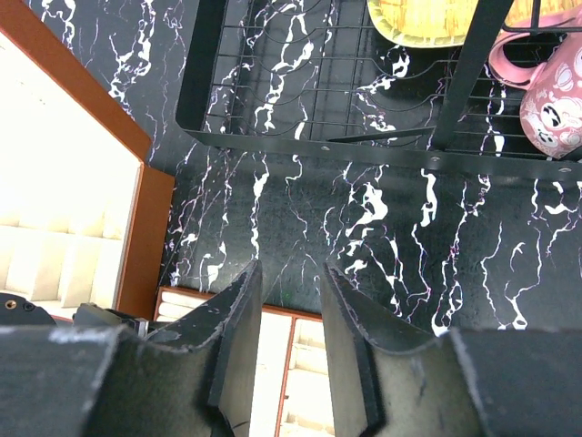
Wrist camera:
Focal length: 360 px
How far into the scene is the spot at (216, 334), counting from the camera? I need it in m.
0.075 m.
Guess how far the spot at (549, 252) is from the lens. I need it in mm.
315 mm.
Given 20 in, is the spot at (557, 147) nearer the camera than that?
Yes.
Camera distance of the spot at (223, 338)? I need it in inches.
2.9 in.
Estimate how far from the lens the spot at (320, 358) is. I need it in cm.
33.9 cm.
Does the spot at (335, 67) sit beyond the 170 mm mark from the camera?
Yes.
